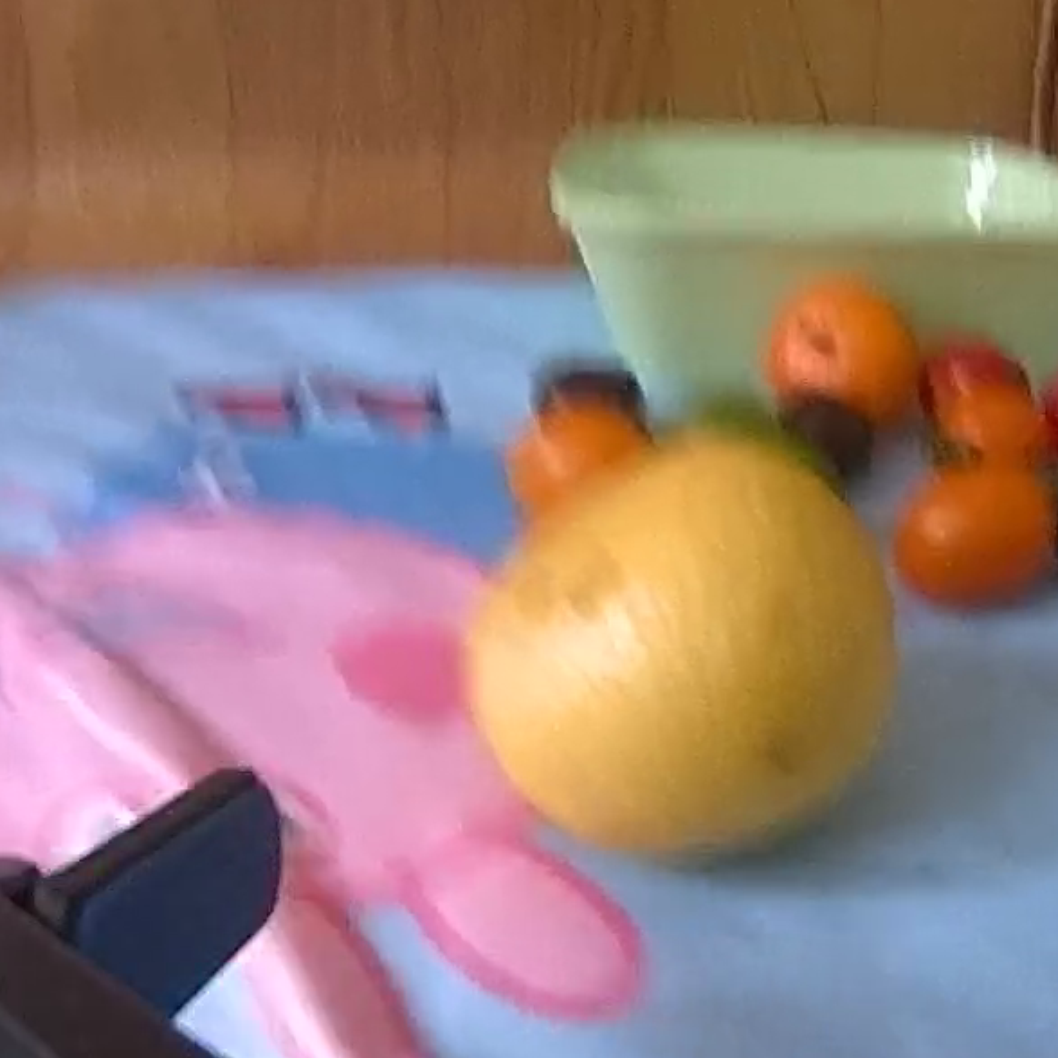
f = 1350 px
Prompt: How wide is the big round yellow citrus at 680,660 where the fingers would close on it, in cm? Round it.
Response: About 6 centimeters

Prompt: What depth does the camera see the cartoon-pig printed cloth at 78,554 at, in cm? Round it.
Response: About 28 centimeters

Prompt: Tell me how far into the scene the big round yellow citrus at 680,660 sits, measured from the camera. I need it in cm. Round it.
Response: About 18 centimeters

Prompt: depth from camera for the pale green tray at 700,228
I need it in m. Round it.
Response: About 0.35 meters

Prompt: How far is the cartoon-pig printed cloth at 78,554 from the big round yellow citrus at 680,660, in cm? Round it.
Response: About 18 centimeters

